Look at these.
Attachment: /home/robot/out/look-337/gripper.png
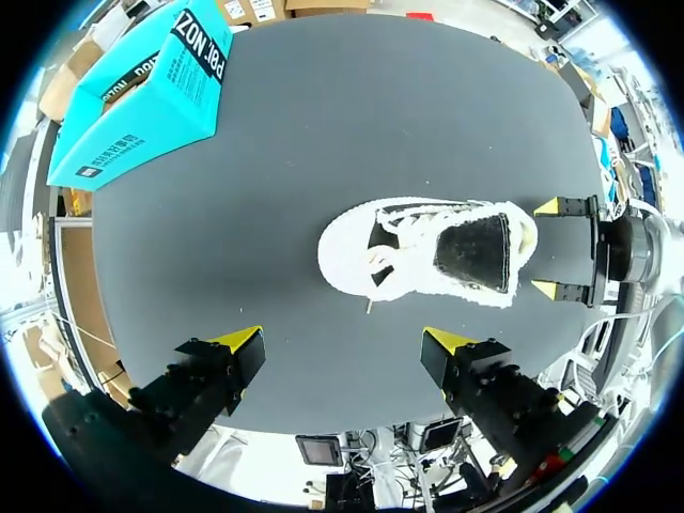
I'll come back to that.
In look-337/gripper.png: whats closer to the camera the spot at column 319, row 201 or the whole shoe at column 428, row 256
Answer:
The whole shoe at column 428, row 256.
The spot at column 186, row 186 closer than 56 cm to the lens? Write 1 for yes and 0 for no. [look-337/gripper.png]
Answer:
1
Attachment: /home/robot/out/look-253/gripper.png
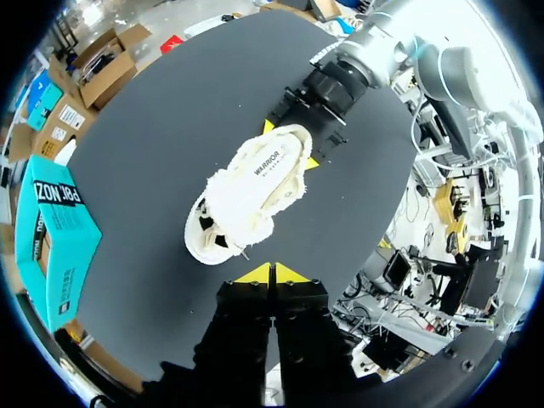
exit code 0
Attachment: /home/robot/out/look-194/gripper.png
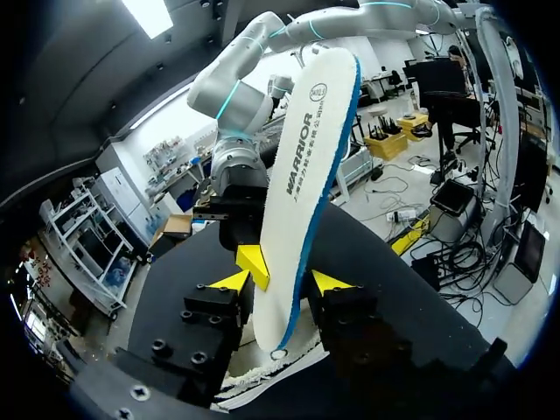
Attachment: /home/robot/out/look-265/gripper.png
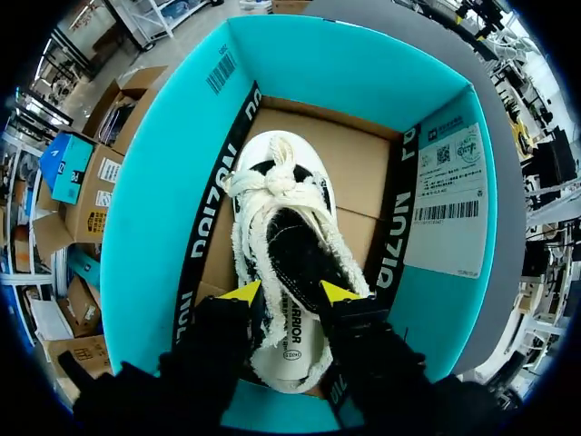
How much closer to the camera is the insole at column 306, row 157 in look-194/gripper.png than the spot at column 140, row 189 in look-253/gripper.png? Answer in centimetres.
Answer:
15.8 cm.
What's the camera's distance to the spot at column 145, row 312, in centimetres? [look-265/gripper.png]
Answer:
10.2 cm.
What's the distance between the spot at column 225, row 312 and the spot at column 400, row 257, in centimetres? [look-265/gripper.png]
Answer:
15.8 cm.
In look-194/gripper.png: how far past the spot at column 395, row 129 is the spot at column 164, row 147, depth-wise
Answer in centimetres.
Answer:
206.7 cm.
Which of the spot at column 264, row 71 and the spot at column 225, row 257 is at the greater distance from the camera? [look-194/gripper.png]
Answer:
The spot at column 264, row 71.
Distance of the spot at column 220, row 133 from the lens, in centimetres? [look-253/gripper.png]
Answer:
29.3 cm.
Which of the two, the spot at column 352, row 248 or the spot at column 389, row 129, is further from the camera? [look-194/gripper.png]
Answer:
The spot at column 389, row 129.
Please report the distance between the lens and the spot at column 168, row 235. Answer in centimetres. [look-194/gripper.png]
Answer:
116.6 cm.
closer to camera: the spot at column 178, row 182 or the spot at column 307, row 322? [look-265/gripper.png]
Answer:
The spot at column 178, row 182.
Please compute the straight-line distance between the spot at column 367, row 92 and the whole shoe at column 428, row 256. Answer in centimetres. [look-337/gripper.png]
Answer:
22.0 cm.
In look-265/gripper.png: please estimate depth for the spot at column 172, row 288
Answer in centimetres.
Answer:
13.7 cm.
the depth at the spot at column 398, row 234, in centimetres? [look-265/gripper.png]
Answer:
17.3 cm.
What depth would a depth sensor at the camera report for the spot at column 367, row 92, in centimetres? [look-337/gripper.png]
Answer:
23.6 cm.
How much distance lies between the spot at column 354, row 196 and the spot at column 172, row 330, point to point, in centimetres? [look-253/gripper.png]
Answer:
46.3 cm.
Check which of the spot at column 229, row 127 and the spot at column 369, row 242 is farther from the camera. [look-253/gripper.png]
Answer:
The spot at column 369, row 242.
